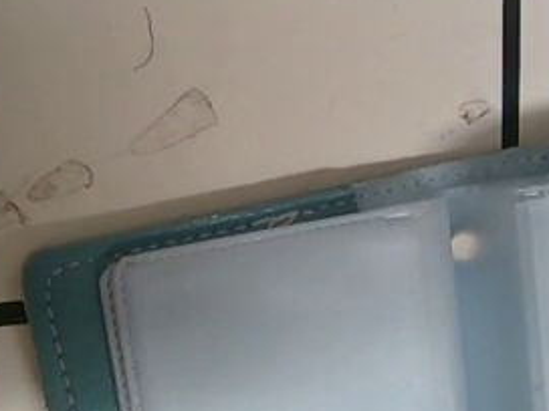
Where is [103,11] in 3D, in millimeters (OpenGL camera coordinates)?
(-27, 31, -128)

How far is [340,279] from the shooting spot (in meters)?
0.14

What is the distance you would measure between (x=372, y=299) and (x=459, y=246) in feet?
0.06

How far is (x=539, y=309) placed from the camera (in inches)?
5.87

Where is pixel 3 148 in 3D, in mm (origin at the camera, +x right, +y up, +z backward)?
(-43, 9, -125)

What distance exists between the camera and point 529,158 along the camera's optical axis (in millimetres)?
154

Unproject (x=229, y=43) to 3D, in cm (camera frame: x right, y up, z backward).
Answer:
(-0.8, 2.7, -13.5)

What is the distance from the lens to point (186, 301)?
0.444ft

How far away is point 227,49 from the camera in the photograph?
0.442ft

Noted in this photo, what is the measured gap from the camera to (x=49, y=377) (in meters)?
0.13

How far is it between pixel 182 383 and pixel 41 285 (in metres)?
0.03

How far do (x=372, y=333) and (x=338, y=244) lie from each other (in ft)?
0.06

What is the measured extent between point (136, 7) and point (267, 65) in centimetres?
2.4

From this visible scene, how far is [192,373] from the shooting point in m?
0.14

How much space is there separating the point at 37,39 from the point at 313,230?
5.6 cm

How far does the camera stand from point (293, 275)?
0.14 m

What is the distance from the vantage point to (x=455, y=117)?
15.0cm

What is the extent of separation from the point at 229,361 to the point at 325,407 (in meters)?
0.02
